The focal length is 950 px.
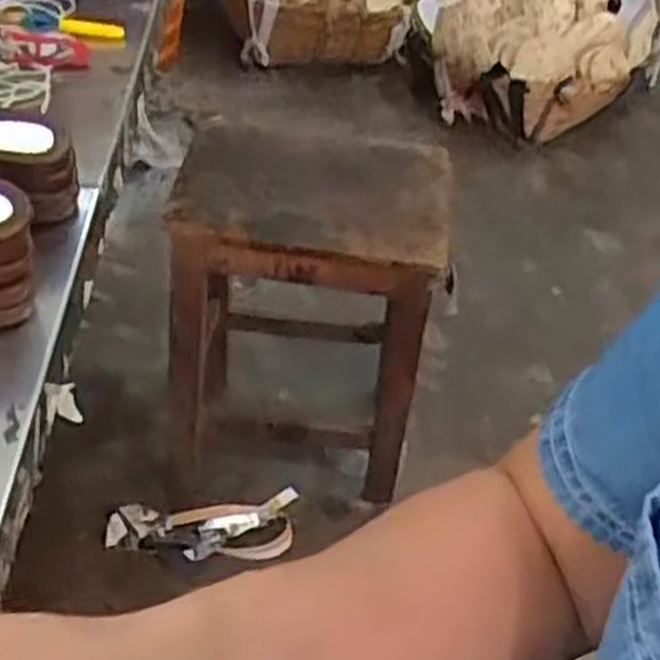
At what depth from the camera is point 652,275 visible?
1.82 metres

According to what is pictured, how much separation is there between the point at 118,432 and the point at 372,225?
571 mm

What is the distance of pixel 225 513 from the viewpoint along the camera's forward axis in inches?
50.96

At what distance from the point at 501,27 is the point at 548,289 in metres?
0.66

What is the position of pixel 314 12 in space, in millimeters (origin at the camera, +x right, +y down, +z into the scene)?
(-36, -728, 2191)

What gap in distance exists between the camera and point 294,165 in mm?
1145

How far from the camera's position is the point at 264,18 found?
2.13m

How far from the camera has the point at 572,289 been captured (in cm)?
172.1

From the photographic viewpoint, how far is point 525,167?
6.217 ft

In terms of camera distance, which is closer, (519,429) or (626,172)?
(519,429)

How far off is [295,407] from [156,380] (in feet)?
0.86

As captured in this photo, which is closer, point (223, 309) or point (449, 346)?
point (223, 309)

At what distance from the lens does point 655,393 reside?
307mm

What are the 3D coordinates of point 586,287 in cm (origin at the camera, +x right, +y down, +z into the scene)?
(46.5, -7.6, 174.0)

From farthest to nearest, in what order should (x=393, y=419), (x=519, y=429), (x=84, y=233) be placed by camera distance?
(x=519, y=429) → (x=393, y=419) → (x=84, y=233)

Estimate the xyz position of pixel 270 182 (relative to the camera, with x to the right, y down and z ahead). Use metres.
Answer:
(-0.070, -0.173, 1.113)

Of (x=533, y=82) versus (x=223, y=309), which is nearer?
(x=223, y=309)

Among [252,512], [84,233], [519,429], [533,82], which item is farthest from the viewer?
[533,82]

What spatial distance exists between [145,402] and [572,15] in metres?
1.27

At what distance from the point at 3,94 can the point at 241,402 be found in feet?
2.52

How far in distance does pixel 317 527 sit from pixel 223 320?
1.074 feet

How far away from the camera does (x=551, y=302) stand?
168.2 centimetres

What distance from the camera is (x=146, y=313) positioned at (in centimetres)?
172.8
